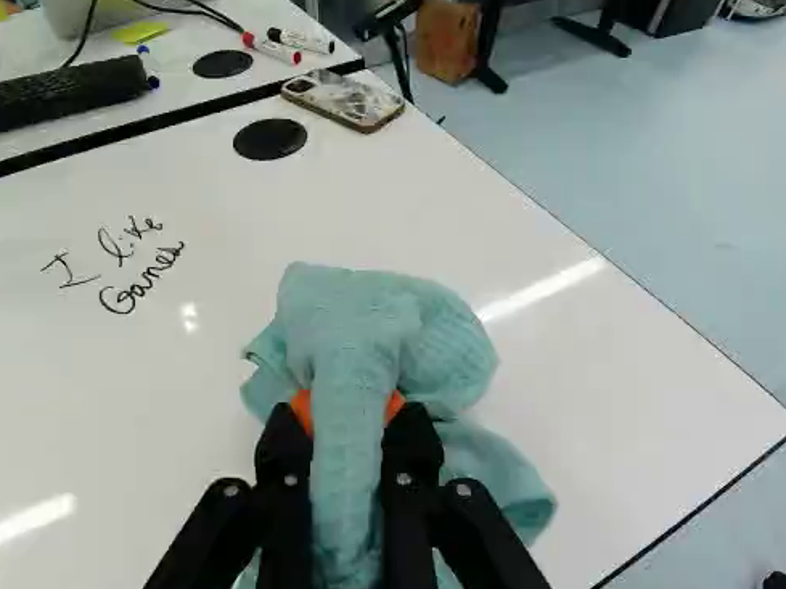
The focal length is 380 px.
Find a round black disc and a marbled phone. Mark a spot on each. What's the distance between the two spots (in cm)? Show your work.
Round black disc: pixel (269, 140), depth ≈ 45.8 cm
Marbled phone: pixel (343, 100), depth ≈ 48.7 cm
Difference in the image plane ≈ 11.0 cm
Depth difference = 48.7 − 45.8 = 2.9 cm
Straight-line distance = √(difference in the image plane² + depth difference²) = √(11.0² + 2.9²) = 11.4 cm
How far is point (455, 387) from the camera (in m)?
0.172
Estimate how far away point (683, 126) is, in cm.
179.7
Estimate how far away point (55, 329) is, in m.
0.317
